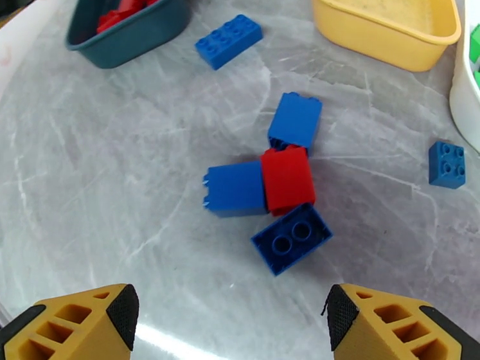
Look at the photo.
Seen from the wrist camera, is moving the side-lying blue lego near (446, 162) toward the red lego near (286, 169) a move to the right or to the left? left
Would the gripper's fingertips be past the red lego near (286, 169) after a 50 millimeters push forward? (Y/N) N
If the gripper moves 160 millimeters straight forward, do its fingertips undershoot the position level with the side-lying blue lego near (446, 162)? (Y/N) N
